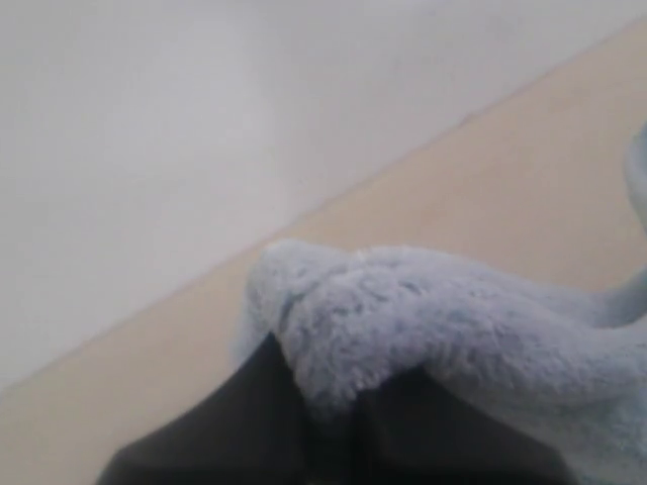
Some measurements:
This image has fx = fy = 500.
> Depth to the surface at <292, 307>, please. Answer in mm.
105 mm.
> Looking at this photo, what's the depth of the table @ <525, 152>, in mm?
571 mm.
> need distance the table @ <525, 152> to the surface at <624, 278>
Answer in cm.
19.6 cm.
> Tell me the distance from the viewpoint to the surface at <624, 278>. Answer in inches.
16.7 in.
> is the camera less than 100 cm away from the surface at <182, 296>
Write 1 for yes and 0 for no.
1
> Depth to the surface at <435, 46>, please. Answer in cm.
53.3 cm.
